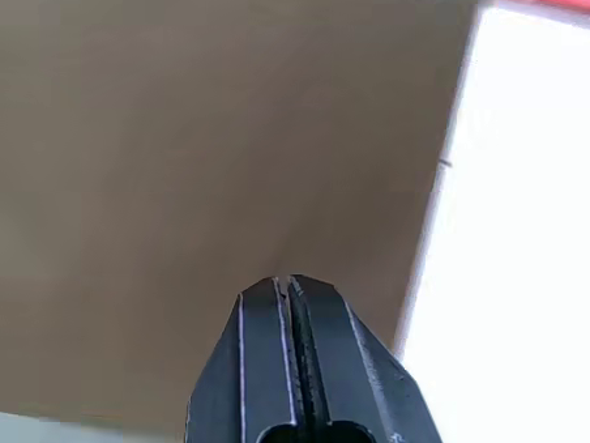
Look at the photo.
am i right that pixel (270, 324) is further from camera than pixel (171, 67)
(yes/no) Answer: No
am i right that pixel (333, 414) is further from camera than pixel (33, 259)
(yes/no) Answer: No
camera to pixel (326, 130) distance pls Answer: 0.098 meters
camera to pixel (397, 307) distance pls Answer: 0.110 meters
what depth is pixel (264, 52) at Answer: 0.093 meters
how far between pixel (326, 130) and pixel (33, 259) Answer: 0.072 meters
